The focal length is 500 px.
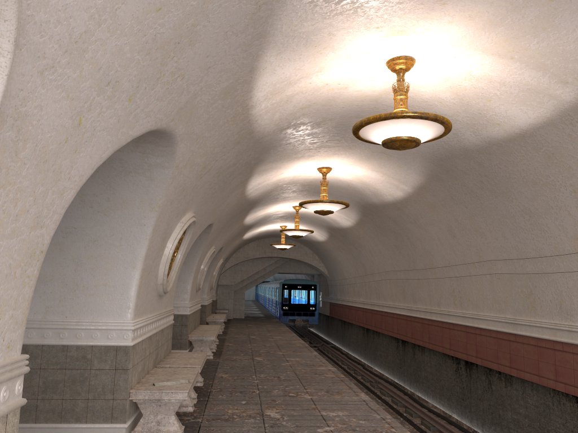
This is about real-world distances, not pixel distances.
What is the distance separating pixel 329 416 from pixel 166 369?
2.21 m

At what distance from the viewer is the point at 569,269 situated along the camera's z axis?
6.67 m

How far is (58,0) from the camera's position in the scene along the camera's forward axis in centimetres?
187

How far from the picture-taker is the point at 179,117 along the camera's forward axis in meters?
3.98

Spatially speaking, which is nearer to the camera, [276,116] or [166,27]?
[166,27]

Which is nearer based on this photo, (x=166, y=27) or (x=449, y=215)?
(x=166, y=27)

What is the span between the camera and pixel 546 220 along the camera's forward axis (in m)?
6.77

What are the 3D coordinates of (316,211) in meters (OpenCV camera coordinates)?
(0.54, -0.09, 9.80)

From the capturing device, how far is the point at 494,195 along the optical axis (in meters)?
7.52

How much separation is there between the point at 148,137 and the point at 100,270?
1812 millimetres

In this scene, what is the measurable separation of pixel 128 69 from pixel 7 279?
1.24 metres

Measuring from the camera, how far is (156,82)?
10.3 ft

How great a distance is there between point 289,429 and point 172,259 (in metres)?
2.91

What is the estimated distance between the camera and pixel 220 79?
4042mm

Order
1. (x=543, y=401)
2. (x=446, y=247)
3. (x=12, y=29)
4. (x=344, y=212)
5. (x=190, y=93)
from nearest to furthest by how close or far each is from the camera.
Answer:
(x=12, y=29) < (x=190, y=93) < (x=543, y=401) < (x=446, y=247) < (x=344, y=212)

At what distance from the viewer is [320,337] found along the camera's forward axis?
27081mm

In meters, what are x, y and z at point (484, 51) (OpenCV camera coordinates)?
(1.91, -1.61, 4.88)

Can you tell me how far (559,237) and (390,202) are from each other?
15.0ft

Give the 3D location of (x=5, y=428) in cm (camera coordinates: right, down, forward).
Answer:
(-139, 103, 244)

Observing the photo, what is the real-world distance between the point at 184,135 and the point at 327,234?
46.6ft

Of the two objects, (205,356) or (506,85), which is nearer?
(506,85)

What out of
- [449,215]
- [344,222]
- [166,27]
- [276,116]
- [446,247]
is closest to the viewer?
[166,27]

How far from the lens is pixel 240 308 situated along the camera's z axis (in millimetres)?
26010
